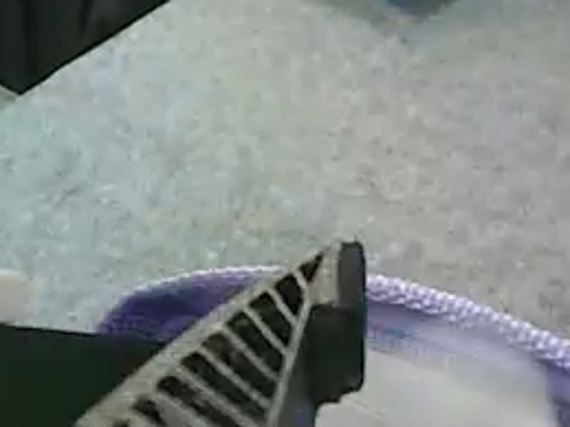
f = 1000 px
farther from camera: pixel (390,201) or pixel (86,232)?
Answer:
Pixel (86,232)
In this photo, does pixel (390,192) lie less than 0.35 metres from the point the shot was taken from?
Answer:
No
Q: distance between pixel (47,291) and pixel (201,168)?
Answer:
0.100 metres
